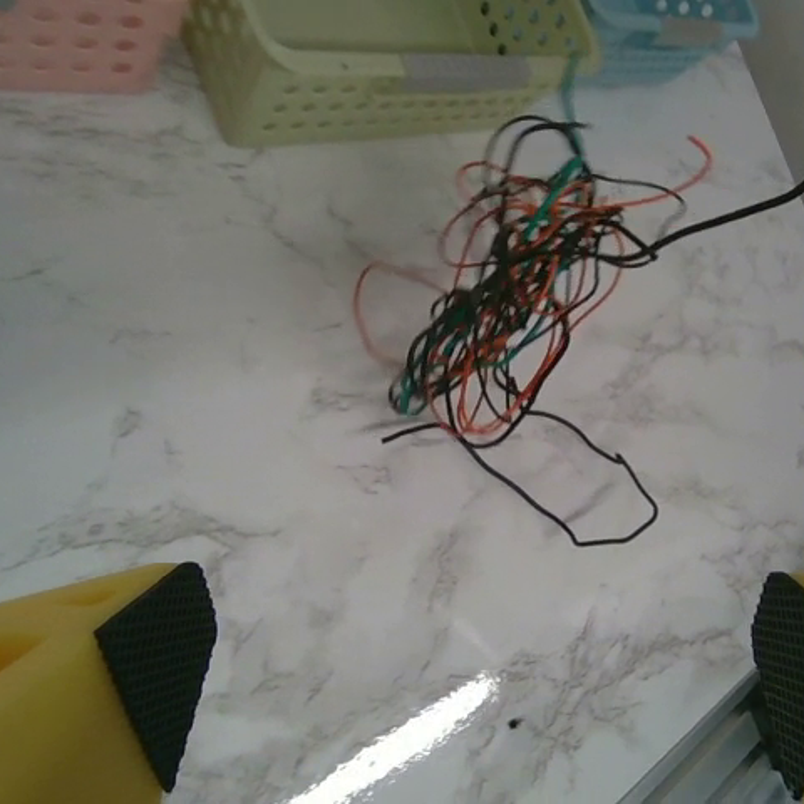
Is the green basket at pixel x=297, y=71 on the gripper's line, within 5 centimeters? no
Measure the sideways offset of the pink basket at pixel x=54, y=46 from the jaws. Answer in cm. left: 17.0 centimeters
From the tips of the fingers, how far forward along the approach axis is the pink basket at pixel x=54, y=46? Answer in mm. about 215 millimeters
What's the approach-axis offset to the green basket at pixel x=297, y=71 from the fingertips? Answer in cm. about 22.0 centimeters
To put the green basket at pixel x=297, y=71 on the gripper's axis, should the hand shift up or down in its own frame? up
